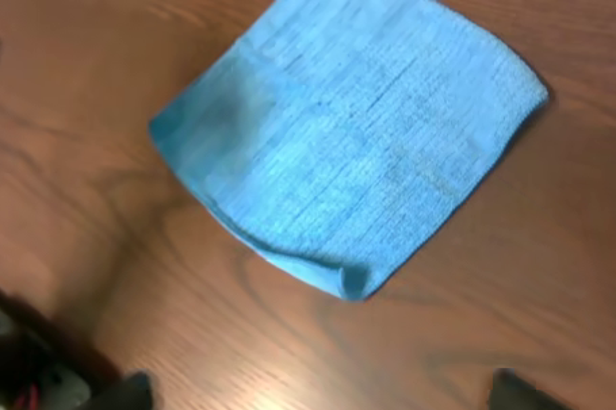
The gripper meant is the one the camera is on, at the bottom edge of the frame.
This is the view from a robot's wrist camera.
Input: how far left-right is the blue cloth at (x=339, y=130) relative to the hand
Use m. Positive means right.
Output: +0.019
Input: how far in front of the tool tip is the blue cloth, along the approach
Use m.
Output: 0.342
